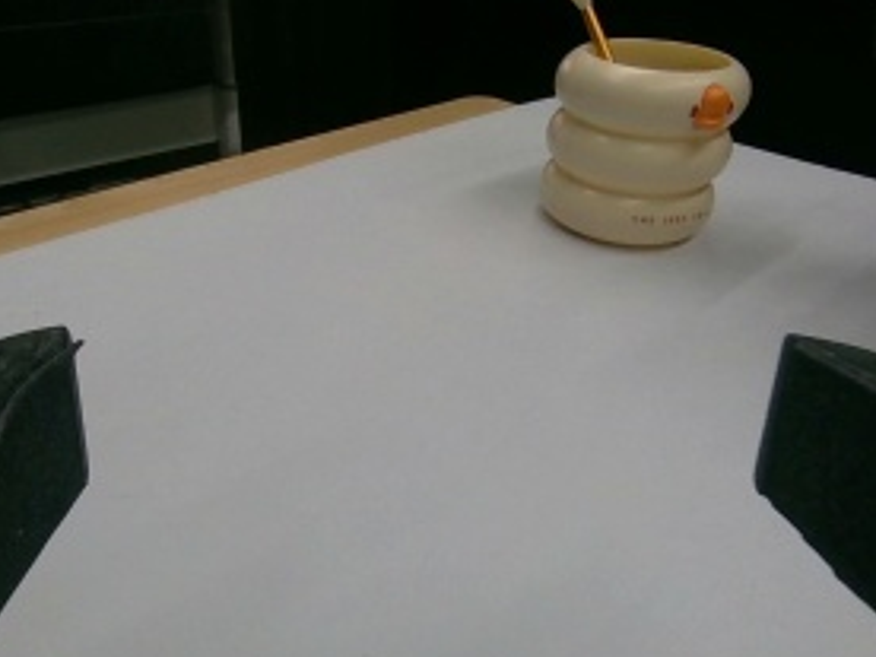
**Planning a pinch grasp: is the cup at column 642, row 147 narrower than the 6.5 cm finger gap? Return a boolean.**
false

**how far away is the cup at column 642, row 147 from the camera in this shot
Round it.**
Around 37 cm.

